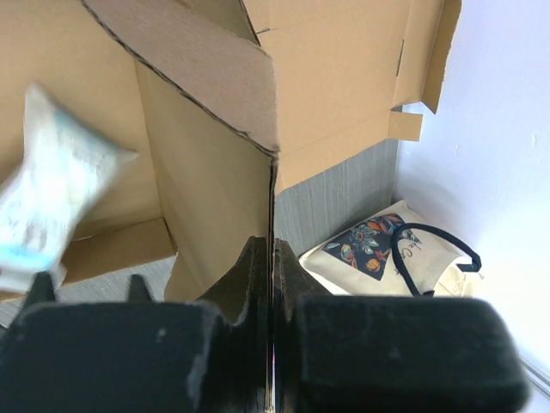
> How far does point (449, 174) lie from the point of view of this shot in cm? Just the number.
66.2
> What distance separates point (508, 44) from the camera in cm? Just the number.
46.6
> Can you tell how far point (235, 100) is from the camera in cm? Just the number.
11.9
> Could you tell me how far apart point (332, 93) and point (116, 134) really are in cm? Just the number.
31.2
